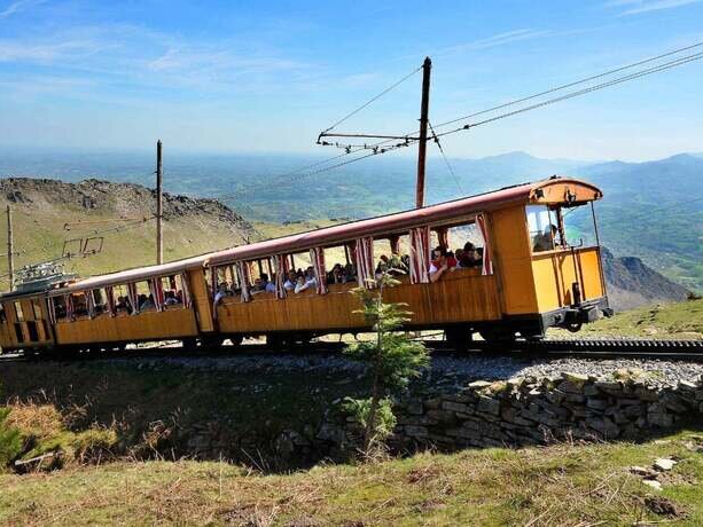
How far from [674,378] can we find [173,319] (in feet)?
53.2

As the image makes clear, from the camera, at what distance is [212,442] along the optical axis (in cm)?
1498

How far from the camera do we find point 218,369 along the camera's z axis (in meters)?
19.1

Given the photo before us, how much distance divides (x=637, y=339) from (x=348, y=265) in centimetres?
681

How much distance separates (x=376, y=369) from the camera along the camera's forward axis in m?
11.8

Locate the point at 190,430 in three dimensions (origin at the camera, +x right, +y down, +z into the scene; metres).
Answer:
(-3.68, 3.82, 15.66)

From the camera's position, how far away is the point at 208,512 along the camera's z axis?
382 inches

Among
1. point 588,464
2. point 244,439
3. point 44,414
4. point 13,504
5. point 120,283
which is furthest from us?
point 120,283

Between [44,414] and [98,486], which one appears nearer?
[98,486]

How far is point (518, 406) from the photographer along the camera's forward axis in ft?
39.4

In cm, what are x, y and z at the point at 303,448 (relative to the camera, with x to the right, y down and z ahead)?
(-97, 373, 1381)

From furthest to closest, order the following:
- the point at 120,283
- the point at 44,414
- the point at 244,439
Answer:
the point at 120,283 > the point at 44,414 > the point at 244,439

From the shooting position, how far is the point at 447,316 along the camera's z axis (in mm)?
15084

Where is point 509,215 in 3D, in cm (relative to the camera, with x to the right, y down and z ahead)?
(317, -95, 1376)

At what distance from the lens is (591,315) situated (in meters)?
14.9

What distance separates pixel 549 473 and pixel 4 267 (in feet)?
261

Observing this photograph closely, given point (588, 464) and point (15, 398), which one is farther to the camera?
point (15, 398)

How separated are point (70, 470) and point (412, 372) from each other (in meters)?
8.16

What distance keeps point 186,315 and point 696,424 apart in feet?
52.5

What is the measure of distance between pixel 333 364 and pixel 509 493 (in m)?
8.67

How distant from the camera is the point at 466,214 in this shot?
14205 millimetres

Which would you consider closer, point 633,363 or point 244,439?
point 633,363

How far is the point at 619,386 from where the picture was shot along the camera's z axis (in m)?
11.2
